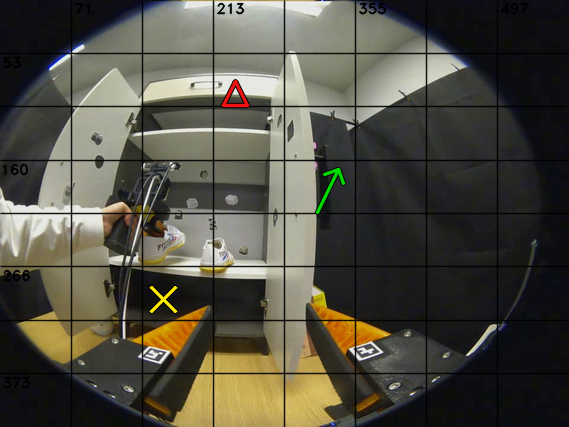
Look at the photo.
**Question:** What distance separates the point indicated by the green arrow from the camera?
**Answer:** about 108.0 centimeters

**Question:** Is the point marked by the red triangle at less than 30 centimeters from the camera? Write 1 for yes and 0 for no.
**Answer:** 0

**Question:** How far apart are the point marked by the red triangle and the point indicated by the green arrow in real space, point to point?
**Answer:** about 76.8 centimeters

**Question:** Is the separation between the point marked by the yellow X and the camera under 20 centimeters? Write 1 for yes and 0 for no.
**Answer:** 0

